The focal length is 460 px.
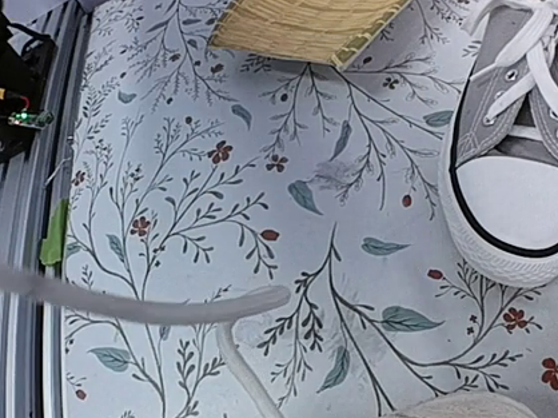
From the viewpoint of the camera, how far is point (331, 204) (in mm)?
274

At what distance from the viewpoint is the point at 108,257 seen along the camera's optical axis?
0.985 ft

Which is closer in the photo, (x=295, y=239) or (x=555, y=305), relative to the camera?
(x=555, y=305)

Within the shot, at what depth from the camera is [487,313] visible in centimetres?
21.5

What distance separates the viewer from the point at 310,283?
0.251 m

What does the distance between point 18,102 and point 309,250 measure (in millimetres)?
359

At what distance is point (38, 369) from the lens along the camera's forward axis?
0.910 ft

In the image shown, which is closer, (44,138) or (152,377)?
(152,377)

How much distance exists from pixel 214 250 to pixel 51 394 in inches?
5.86

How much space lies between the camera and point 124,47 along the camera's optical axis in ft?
1.468

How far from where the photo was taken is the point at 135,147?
1.154ft

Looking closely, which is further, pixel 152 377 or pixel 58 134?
pixel 58 134

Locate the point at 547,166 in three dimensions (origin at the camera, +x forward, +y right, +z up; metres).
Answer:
(0.199, 0.134, 0.022)

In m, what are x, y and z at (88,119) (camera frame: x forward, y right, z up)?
(0.393, -0.176, 0.084)

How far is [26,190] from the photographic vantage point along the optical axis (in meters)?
0.368

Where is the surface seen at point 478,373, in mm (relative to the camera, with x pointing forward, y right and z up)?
(200, 99, -80)

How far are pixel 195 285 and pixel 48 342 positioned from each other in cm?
12.2

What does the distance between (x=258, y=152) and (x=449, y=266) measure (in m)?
0.149

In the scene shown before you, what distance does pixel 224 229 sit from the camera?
0.286 m

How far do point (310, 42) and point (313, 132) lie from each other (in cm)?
7.5

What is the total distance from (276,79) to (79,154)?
0.598 ft

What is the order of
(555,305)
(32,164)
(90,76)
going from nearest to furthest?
1. (555,305)
2. (32,164)
3. (90,76)

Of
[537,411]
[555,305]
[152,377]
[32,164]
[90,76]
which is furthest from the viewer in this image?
[90,76]
